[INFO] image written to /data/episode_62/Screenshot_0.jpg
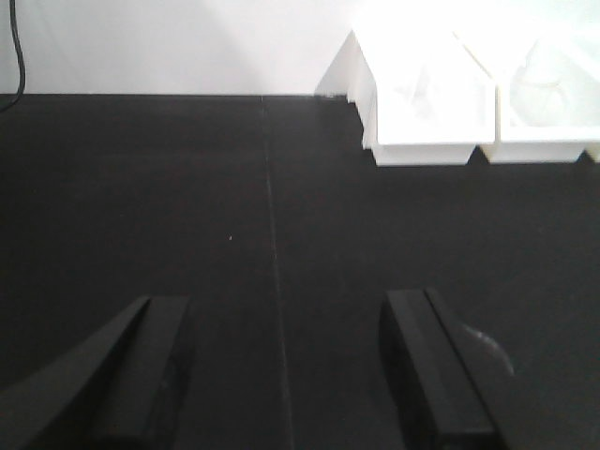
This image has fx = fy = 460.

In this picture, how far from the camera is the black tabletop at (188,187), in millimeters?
587 millimetres
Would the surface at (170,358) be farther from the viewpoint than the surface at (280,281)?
No
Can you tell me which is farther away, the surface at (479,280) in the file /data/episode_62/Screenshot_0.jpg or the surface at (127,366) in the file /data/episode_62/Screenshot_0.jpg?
The surface at (479,280) in the file /data/episode_62/Screenshot_0.jpg
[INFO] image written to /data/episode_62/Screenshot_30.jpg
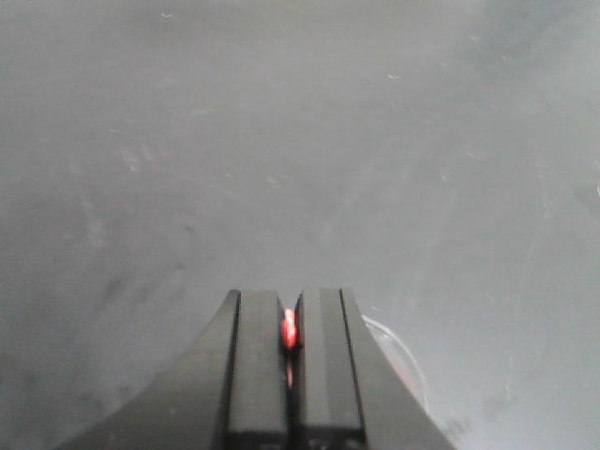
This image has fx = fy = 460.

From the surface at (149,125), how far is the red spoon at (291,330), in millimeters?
219 millimetres
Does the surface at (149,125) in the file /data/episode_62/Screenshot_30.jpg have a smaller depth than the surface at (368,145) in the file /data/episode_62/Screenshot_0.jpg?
Yes
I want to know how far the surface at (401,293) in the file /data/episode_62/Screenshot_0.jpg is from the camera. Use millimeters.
110 millimetres
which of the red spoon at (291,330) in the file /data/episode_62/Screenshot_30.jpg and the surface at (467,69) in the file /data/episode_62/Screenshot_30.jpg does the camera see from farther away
The surface at (467,69) in the file /data/episode_62/Screenshot_30.jpg
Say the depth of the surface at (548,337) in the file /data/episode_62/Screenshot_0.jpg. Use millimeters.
447 millimetres
